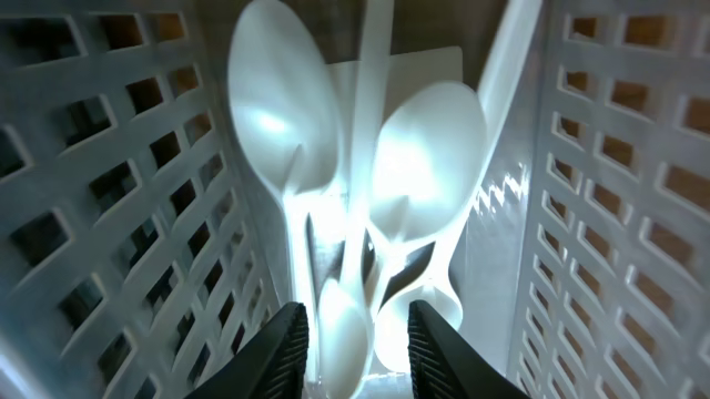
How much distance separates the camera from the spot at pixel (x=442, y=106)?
107 mm
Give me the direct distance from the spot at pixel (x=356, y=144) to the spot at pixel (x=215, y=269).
58 mm
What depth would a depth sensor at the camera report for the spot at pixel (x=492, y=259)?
145 mm
